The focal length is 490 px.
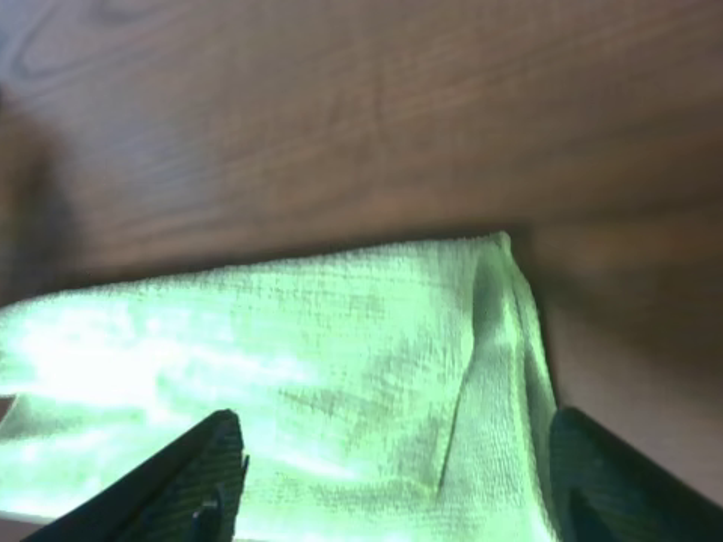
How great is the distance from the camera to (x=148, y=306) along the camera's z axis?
0.22 metres

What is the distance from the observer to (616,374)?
0.15 meters

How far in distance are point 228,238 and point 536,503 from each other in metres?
0.18

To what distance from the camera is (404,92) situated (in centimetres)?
20.7

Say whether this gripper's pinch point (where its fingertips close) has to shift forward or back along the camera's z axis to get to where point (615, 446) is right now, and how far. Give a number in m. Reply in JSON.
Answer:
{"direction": "back", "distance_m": 0.021}

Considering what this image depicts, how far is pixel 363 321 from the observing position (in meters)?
0.17

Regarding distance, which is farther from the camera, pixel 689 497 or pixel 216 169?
pixel 216 169

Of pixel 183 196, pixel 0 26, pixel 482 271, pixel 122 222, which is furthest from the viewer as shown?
pixel 0 26

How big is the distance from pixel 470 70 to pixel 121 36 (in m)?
0.26

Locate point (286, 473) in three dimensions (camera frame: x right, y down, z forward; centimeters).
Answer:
(-2.8, 7.6, 18.4)

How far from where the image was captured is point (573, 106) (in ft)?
0.55

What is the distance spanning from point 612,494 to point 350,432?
0.12 m

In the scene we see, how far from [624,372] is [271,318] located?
12.4cm

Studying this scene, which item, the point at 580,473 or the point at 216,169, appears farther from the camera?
the point at 216,169

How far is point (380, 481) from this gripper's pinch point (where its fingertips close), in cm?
7.8

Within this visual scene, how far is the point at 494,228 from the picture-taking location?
177mm

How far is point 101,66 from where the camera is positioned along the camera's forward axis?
340 mm

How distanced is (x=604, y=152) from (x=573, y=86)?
0.03m

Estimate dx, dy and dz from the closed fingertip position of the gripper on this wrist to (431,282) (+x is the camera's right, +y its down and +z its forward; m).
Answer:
(0.018, -0.031, 0.065)

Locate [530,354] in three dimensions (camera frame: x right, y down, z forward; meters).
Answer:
(0.055, 0.027, 0.154)

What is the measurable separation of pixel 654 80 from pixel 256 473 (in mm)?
201

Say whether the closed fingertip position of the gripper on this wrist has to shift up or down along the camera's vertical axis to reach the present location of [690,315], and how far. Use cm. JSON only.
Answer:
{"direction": "up", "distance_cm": 2.1}

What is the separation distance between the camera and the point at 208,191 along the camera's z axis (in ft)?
0.86

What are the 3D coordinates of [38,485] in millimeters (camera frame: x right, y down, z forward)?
(-164, 109, 256)

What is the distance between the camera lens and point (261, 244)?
23.5 centimetres

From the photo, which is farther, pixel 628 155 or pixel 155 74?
pixel 155 74

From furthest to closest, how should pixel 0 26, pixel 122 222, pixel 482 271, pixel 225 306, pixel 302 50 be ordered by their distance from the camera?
pixel 0 26 → pixel 122 222 → pixel 302 50 → pixel 225 306 → pixel 482 271
